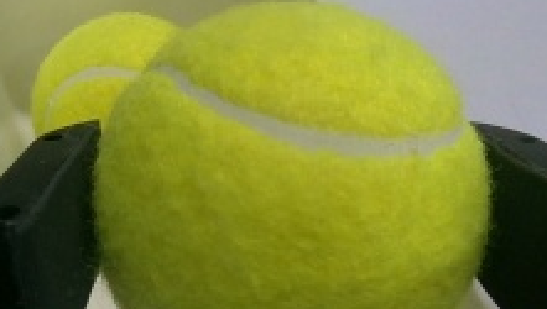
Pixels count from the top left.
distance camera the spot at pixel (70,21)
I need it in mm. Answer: 198 millimetres
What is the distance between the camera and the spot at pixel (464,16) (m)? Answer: 0.284 metres
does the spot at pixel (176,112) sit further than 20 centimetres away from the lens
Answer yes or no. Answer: no
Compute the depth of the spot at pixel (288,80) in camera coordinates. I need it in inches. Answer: 3.1 inches
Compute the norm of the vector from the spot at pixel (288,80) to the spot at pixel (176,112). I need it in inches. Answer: 0.7 inches
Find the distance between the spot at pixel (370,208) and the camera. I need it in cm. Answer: 7.7 centimetres
